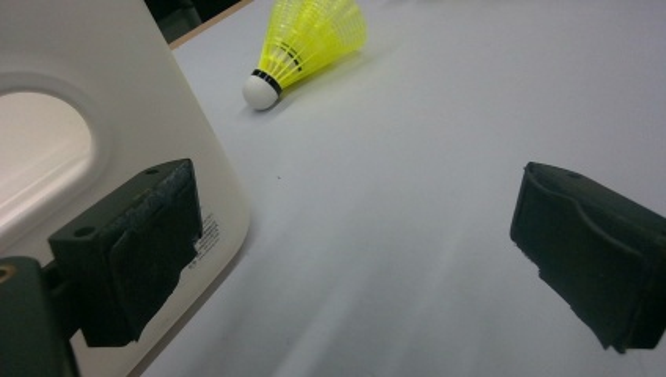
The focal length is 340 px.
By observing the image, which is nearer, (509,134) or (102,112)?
(102,112)

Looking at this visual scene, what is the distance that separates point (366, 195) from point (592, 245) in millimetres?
122

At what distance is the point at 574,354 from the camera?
11.3cm

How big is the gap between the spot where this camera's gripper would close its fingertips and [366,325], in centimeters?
5.7

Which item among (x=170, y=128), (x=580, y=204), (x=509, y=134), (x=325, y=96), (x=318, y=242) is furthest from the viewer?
(x=325, y=96)

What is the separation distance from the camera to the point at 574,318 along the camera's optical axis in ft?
0.39

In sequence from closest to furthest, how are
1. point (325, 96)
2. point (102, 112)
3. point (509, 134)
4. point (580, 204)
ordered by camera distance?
point (580, 204), point (102, 112), point (509, 134), point (325, 96)

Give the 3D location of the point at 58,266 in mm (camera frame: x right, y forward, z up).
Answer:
(-51, 62, -14)

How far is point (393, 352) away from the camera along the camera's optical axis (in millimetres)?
126

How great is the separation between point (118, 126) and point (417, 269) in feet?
0.40

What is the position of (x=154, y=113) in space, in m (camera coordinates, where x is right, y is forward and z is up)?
(-0.060, 0.114, 0.025)

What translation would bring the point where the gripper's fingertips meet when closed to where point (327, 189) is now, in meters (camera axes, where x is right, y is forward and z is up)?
(-0.013, 0.081, 0.002)

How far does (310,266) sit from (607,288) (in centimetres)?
11.6

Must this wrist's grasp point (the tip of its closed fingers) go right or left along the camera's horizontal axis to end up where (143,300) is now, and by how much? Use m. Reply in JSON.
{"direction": "left", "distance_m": 0.049}

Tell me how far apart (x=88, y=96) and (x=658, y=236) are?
0.13 metres

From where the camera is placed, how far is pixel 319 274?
0.512 ft

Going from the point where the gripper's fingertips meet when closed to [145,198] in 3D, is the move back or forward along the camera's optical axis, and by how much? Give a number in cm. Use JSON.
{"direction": "back", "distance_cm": 3.7}

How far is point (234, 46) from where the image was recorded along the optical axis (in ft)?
1.25

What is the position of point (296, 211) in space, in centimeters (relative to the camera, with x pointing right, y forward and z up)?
(-2.0, 18.7, -1.2)

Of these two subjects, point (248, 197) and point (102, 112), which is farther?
point (248, 197)

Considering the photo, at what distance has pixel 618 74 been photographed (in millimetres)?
204

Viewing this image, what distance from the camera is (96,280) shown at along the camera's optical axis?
0.205ft

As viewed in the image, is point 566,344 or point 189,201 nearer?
point 189,201

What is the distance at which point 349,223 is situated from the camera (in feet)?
0.56

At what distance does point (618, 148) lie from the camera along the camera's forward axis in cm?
16.7

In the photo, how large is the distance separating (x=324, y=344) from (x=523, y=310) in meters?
0.08

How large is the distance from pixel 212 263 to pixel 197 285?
11mm
